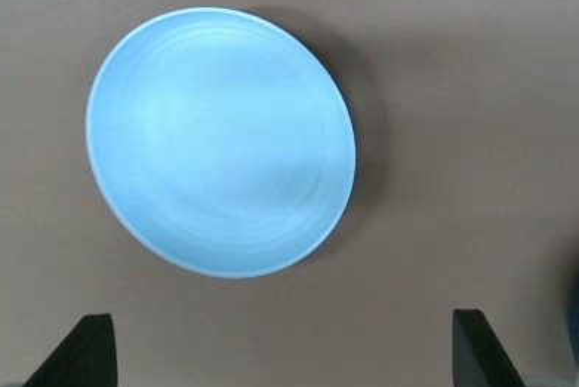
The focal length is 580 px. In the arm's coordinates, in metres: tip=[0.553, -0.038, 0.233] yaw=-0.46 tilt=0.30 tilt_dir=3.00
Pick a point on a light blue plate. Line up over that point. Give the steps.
Light blue plate: at (221, 134)
Where the gripper would land: (400, 131)
Gap right in the image: about -0.131 m
Gap up in the image: about -0.008 m
Image right, in the arm's axes = (cos(yaw), sin(yaw)) = (cos(-0.46), sin(-0.46)) = (0.896, -0.444)
Image up, in the arm's axes = (-sin(yaw), cos(yaw)) = (0.444, 0.896)
Move = gap right * image right + gap up * image up = -0.131 * (0.896, -0.444) + (-0.008) * (0.444, 0.896) = (-0.121, 0.051) m
Goal = tip + move = (0.553, -0.038) + (-0.121, 0.051) = (0.432, 0.013) m
Distance to move = sqrt((-0.121)^2 + 0.051^2) = 0.131 m
Already lined up (within 0.02 m)? 0.131 >= 0.02, so no
